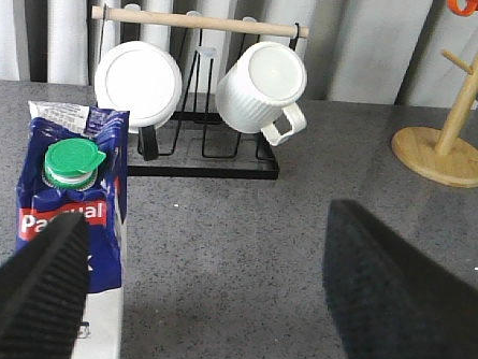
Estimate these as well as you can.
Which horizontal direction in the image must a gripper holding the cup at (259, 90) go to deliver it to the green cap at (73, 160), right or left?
Left.
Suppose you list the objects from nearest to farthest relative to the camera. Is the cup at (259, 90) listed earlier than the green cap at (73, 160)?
No.
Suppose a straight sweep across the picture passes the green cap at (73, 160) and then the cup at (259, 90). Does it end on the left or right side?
Right.
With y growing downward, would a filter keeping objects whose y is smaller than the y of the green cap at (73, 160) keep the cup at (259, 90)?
Yes.
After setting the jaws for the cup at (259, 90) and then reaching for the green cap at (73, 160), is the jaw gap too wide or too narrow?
Too wide.
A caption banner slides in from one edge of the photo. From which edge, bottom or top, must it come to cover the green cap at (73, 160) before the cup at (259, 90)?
Bottom.
